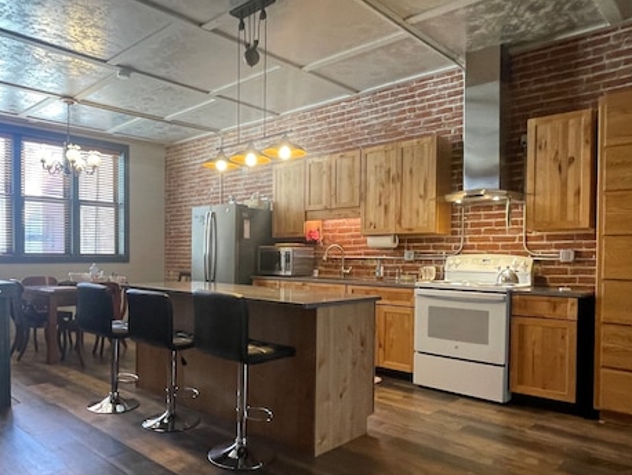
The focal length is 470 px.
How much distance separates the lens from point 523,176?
4.34 meters

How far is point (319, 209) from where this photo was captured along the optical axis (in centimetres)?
548

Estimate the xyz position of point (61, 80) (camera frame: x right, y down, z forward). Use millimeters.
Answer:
(-2643, -1621, 4695)

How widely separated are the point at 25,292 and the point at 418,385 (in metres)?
4.25

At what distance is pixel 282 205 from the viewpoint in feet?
19.3

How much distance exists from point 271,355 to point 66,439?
4.74 feet

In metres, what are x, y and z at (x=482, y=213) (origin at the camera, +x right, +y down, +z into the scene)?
(1.55, -0.22, 4.57)

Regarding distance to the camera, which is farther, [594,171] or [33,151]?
[33,151]

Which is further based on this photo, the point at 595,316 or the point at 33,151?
the point at 33,151

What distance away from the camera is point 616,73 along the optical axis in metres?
3.95

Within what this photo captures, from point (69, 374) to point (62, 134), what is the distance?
13.0ft

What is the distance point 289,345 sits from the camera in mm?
2873

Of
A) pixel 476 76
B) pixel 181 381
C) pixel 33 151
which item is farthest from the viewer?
pixel 33 151

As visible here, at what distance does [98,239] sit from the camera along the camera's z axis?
703 centimetres

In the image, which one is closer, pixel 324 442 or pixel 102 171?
pixel 324 442

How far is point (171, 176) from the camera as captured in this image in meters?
7.77

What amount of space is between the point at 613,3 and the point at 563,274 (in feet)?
6.61

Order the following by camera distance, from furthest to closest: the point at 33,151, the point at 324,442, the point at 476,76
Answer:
the point at 33,151
the point at 476,76
the point at 324,442

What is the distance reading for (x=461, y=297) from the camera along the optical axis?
13.2ft

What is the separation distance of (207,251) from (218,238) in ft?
0.88

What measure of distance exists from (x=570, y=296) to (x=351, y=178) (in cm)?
243

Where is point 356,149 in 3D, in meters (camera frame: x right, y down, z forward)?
(0.43, -0.95, 5.23)

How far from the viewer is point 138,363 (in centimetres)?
395
